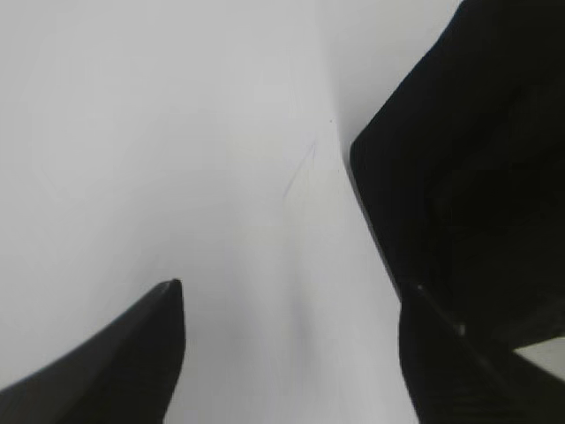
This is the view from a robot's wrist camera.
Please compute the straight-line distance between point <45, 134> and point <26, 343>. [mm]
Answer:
Close to 144 mm.
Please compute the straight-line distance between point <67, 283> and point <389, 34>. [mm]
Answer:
Close to 309 mm.
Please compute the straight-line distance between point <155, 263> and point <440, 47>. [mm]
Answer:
Close to 206 mm.
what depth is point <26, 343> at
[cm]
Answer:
Roughly 25.8 cm from the viewpoint.
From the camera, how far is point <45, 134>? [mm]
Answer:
The depth is 315 mm.
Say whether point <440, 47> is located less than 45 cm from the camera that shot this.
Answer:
Yes.
